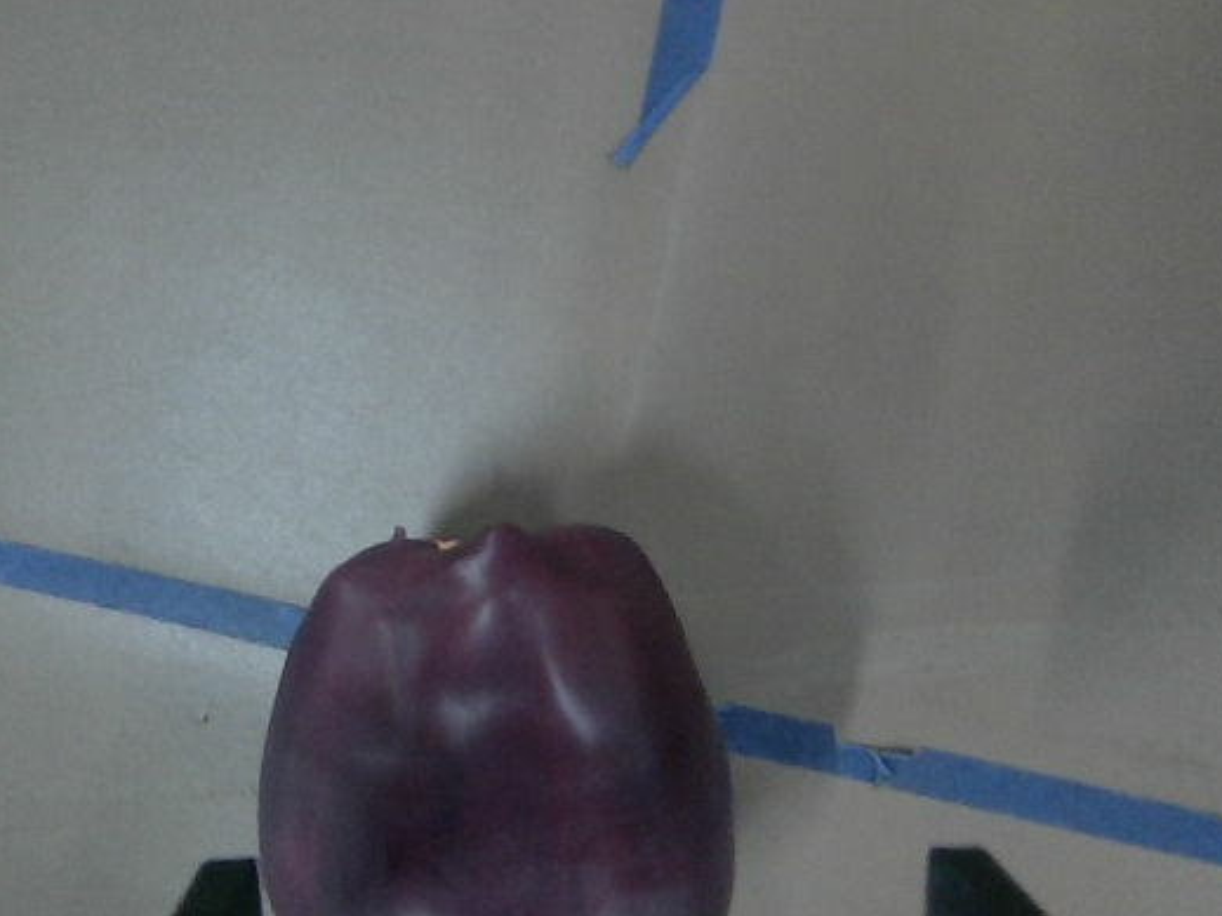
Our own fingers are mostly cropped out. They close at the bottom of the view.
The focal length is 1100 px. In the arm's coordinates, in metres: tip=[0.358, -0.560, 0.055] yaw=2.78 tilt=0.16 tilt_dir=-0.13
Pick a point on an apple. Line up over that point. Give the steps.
Apple: at (495, 806)
Where the gripper would land: (586, 879)
Offset right in the image ≈ -0.012 m
Offset up in the image ≈ 0.012 m
Image right, in the arm's axes = (cos(yaw), sin(yaw)) = (cos(2.78), sin(2.78)) = (-0.935, 0.354)
Image up, in the arm's axes = (-sin(yaw), cos(yaw)) = (-0.354, -0.935)
Move = offset right × image right + offset up × image up = -0.012 × (-0.935, 0.354) + 0.012 × (-0.354, -0.935) = (0.007, -0.015) m
Goal = tip + move = (0.358, -0.560) + (0.007, -0.015) = (0.365, -0.575) m
Length of the move = √(0.007² + (-0.015)²) = 0.017 m
Lined up before moving (within 0.02 m)? 0.017 < 0.02, so yes
